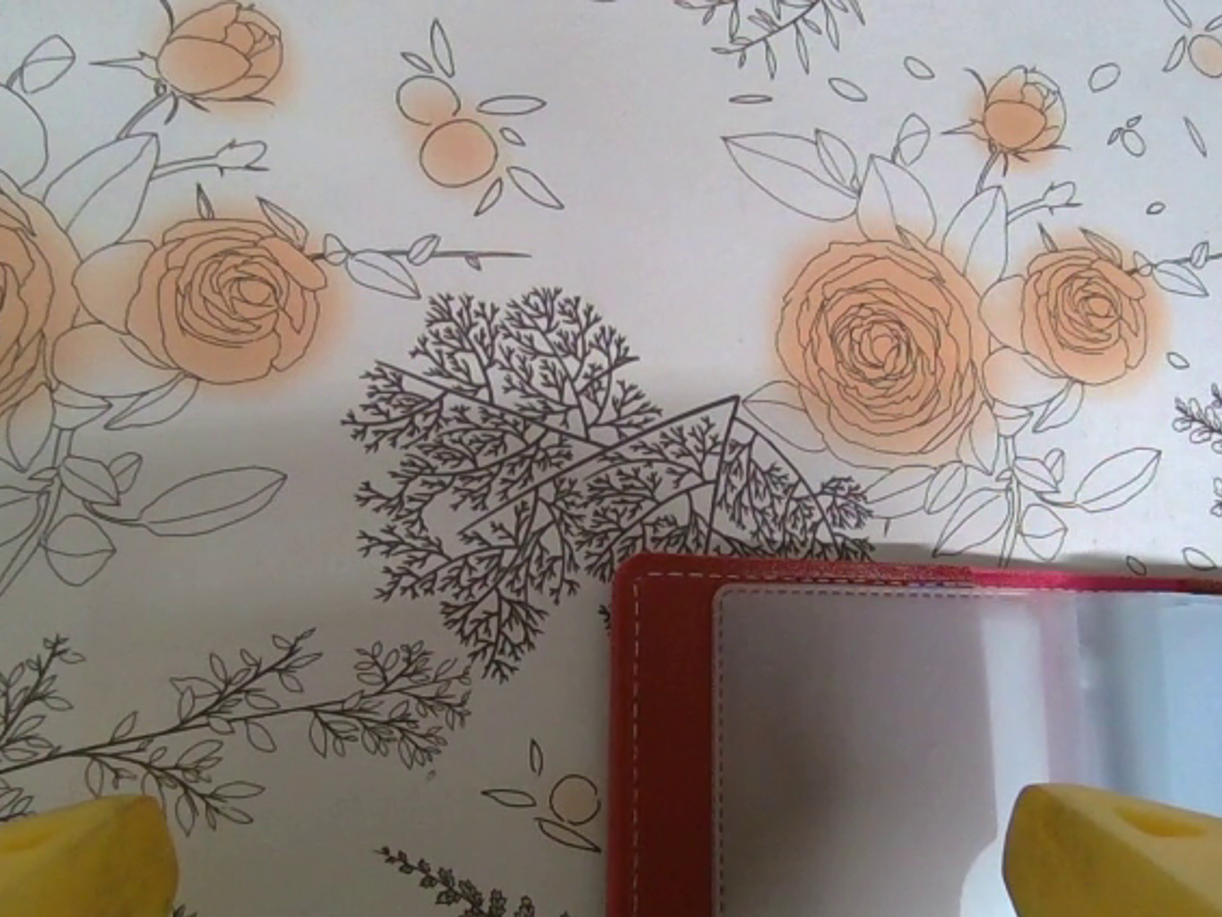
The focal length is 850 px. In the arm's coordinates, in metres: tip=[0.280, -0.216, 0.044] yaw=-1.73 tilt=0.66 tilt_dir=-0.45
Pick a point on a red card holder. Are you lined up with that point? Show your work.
Red card holder: at (662, 892)
Going straight down, the gripper lands at: (542, 790)
Gap right in the picture ≈ 0.018 m
Gap up in the picture ≈ -0.015 m
Picture right, in the arm's axes = (cos(yaw), sin(yaw)) = (cos(-1.73), sin(-1.73)) = (-0.159, -0.987)
Picture up, in the arm's axes = (-sin(yaw), cos(yaw)) = (0.987, -0.159)
Move = gap right × picture right + gap up × picture up = 0.018 × (-0.159, -0.987) + (-0.015) × (0.987, -0.159) = (-0.018, -0.015) m
Goal = tip + move = (0.280, -0.216) + (-0.018, -0.015) = (0.262, -0.231) m
Distance to move = √((-0.018)² + (-0.015)²) = 0.023 m
Lined up (within 0.02 m)? 0.023 ≥ 0.02, so no
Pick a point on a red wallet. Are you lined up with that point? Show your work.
Red wallet: at (1037, 643)
Going straight down, the gripper lands at: (542, 790)
Gap right in the picture ≈ 0.082 m
Gap up in the picture ≈ 0.020 m
Picture right, in the arm's axes = (cos(yaw), sin(yaw)) = (cos(-1.73), sin(-1.73)) = (-0.159, -0.987)
Picture up, in the arm's axes = (-sin(yaw), cos(yaw)) = (0.987, -0.159)
Move = gap right × picture right + gap up × picture up = 0.082 × (-0.159, -0.987) + 0.020 × (0.987, -0.159) = (0.007, -0.084) m
Goal = tip + move = (0.280, -0.216) + (0.007, -0.084) = (0.287, -0.300) m
Distance to move = √(0.007² + (-0.084)²) = 0.084 m
Lined up (within 0.02 m)? 0.084 ≥ 0.02, so no
